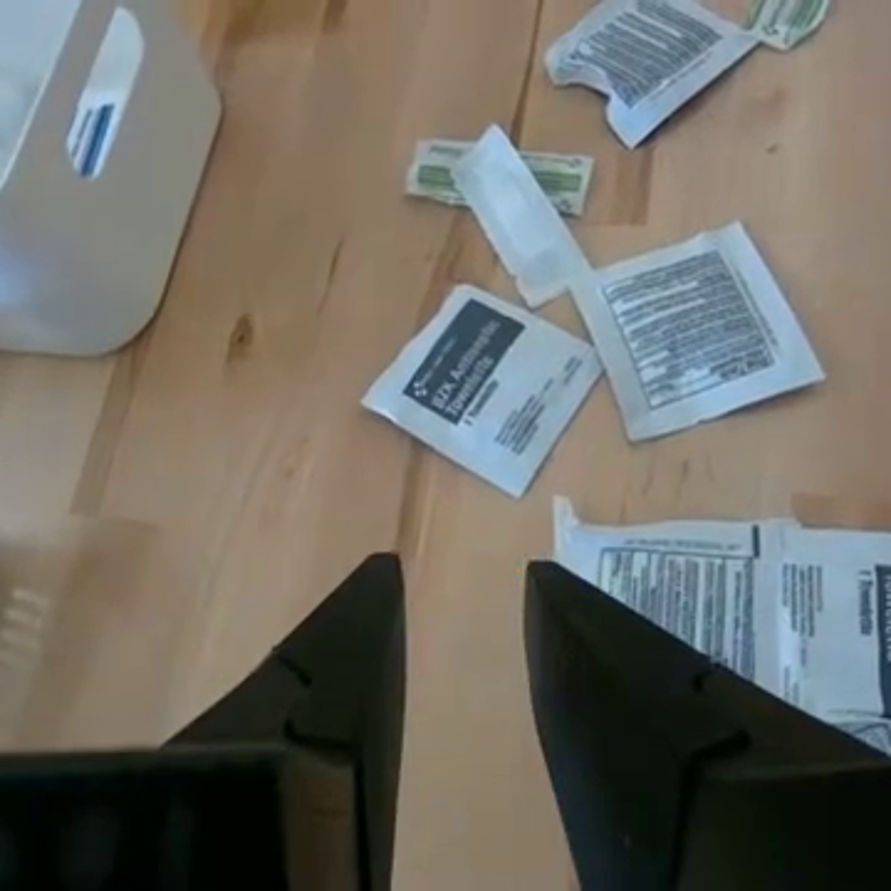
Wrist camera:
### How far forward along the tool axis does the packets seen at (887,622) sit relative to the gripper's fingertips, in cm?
6.4 centimeters.

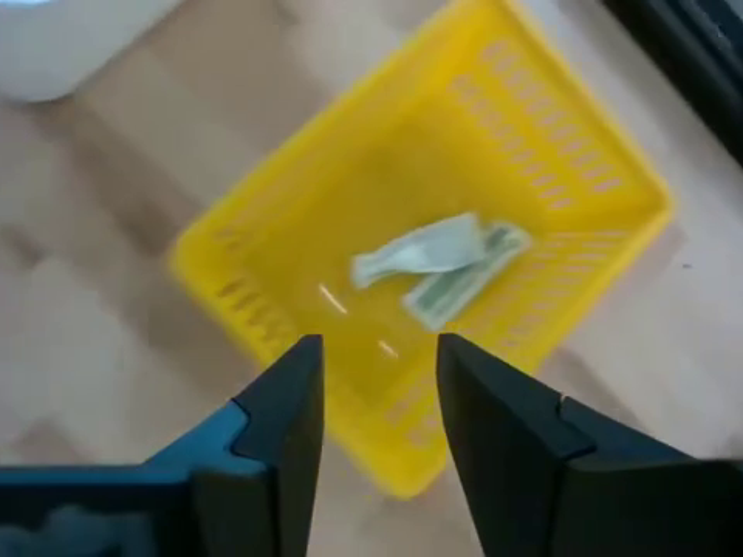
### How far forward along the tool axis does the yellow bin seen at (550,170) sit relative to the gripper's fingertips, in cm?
12.6 centimeters.

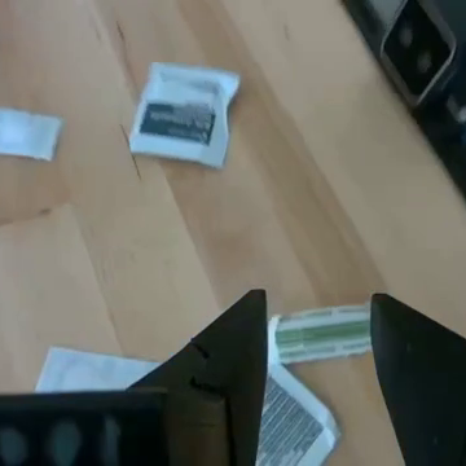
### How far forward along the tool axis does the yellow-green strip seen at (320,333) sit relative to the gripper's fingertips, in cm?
6.9 centimeters.

